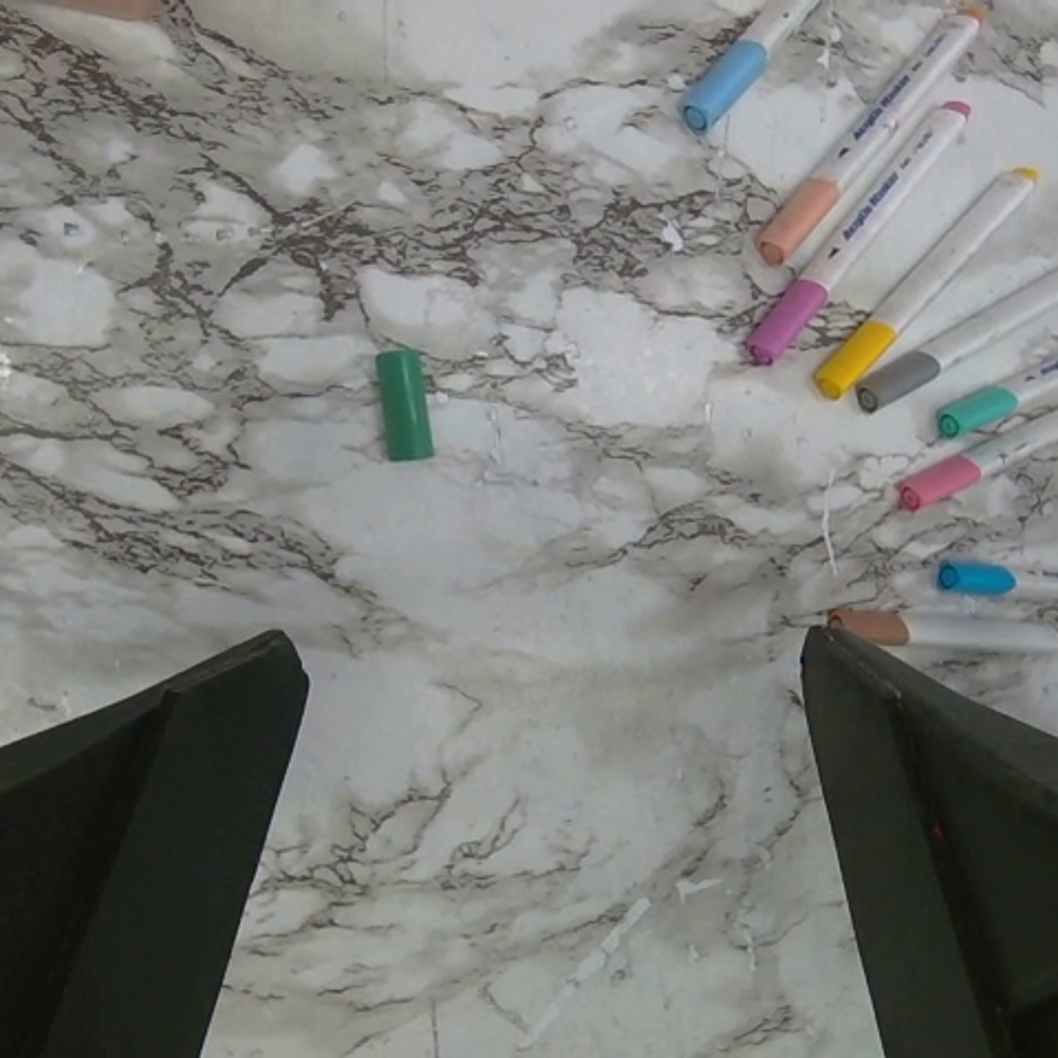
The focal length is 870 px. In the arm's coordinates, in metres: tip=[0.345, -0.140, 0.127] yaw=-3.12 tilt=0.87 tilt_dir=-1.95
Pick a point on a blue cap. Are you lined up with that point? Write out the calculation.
Blue cap: pixel (739, 67)
Spot straight below the gripper: (401, 570)
Gap right in the image ~ 0.104 m
Gap up in the image ~ 0.152 m
Image right, in the arm's axes = (cos(yaw), sin(yaw)) = (cos(-3.12), sin(-3.12)) = (-1.000, -0.022)
Image up, in the arm's axes = (-sin(yaw), cos(yaw)) = (0.022, -1.000)
Move = gap right * image right + gap up * image up = 0.104 * (-1.000, -0.022) + 0.152 * (0.022, -1.000) = (-0.101, -0.154) m
New position = tip + move = (0.345, -0.140) + (-0.101, -0.154) = (0.244, -0.294) m
Length of the move = sqrt((-0.101)**2 + (-0.154)**2) = 0.184 m
Lined up (within 0.02 m)? 0.184 >= 0.02, so no
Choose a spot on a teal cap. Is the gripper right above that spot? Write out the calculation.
Teal cap: pixel (988, 406)
Spot straight below the gripper: (401, 570)
Gap right in the image ~ 0.221 m
Gap up in the image ~ 0.050 m
Image right, in the arm's axes = (cos(yaw), sin(yaw)) = (cos(-3.12), sin(-3.12)) = (-1.000, -0.022)
Image up, in the arm's axes = (-sin(yaw), cos(yaw)) = (0.022, -1.000)
Move = gap right * image right + gap up * image up = 0.221 * (-1.000, -0.022) + 0.050 * (0.022, -1.000) = (-0.220, -0.055) m
New position = tip + move = (0.345, -0.140) + (-0.220, -0.055) = (0.125, -0.195) m
Length of the move = sqrt((-0.220)**2 + (-0.055)**2) = 0.227 m
Lined up (within 0.02 m)? 0.227 >= 0.02, so no
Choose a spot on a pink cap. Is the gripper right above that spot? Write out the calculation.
Pink cap: pixel (953, 474)
Spot straight below the gripper: (401, 570)
Gap right in the image ~ 0.205 m
Gap up in the image ~ 0.025 m
Image right, in the arm's axes = (cos(yaw), sin(yaw)) = (cos(-3.12), sin(-3.12)) = (-1.000, -0.022)
Image up, in the arm's axes = (-sin(yaw), cos(yaw)) = (0.022, -1.000)
Move = gap right * image right + gap up * image up = 0.205 * (-1.000, -0.022) + 0.025 * (0.022, -1.000) = (-0.204, -0.030) m
New position = tip + move = (0.345, -0.140) + (-0.204, -0.030) = (0.141, -0.170) m
Length of the move = sqrt((-0.204)**2 + (-0.030)**2) = 0.206 m
Lined up (within 0.02 m)? 0.206 >= 0.02, so no
